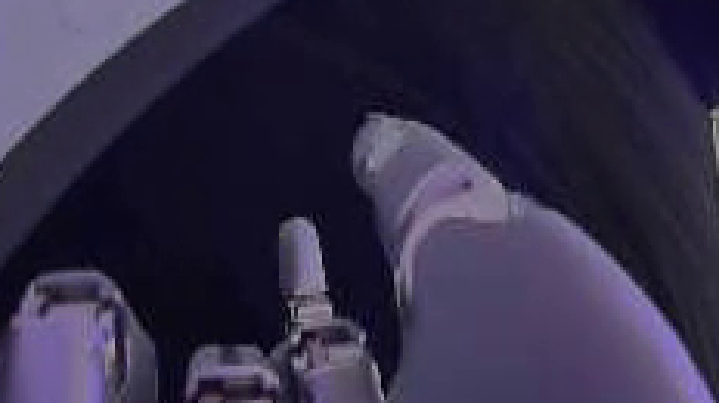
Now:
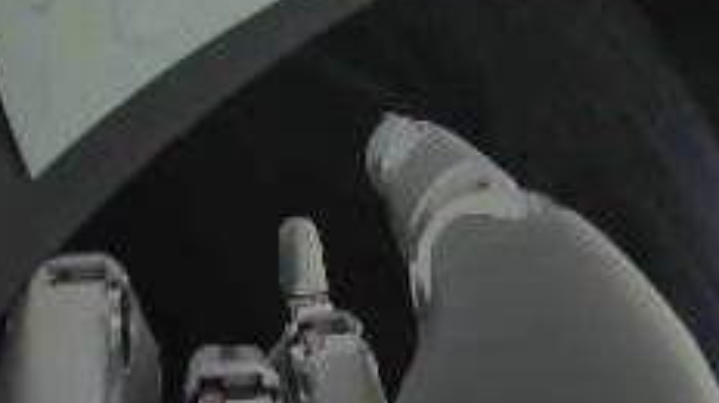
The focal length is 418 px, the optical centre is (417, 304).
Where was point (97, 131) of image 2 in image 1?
[51, 120]
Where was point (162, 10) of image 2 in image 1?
out of view
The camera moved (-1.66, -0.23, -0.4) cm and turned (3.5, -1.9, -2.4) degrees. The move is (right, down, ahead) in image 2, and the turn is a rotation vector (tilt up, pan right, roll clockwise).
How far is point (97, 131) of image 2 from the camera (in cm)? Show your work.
Same point in image 1: (51, 120)
Lens distortion: too large to triangulate
Estimated depth ≈ 20.2 cm
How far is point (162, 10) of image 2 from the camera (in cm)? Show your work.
Same point in image 1: out of view, so can't triangulate
Estimated depth ≈ 17.6 cm
